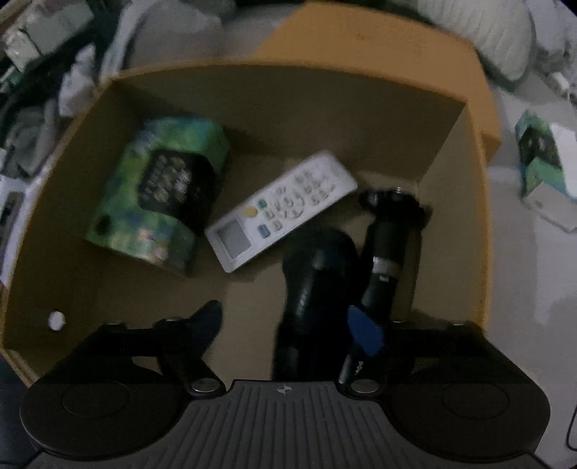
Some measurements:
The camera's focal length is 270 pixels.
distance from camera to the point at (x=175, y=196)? Around 18.3 cm.
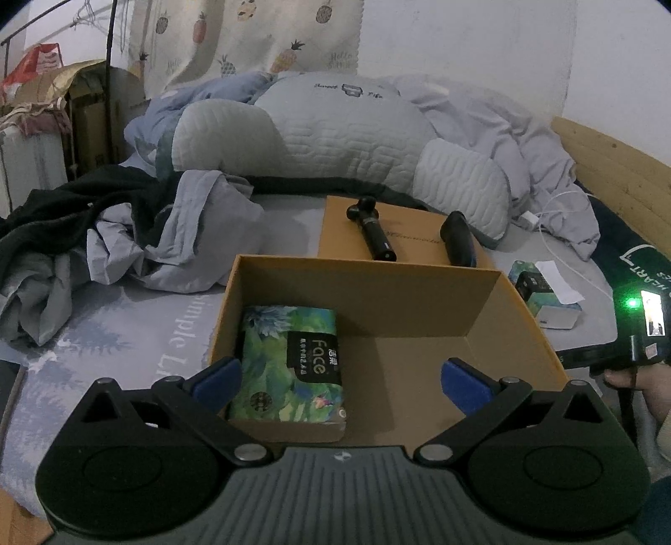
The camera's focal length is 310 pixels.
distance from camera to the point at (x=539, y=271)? Around 46.7 cm.
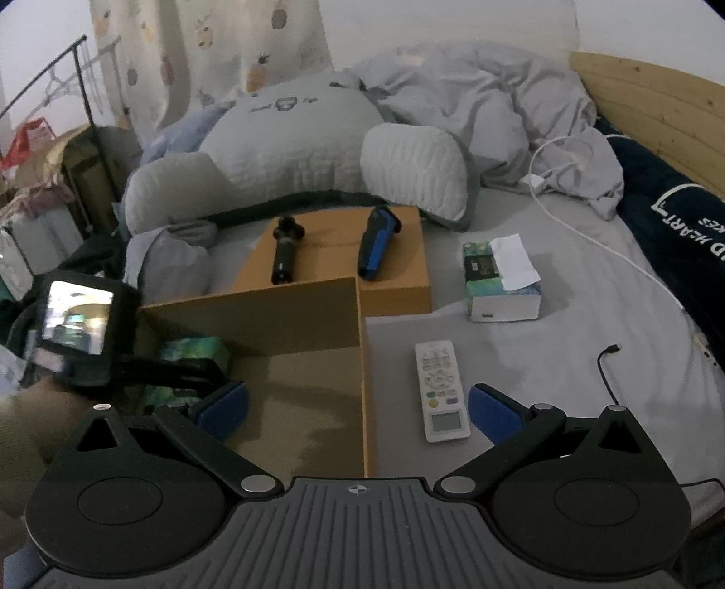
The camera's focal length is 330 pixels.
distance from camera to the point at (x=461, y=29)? Around 90.9 cm.
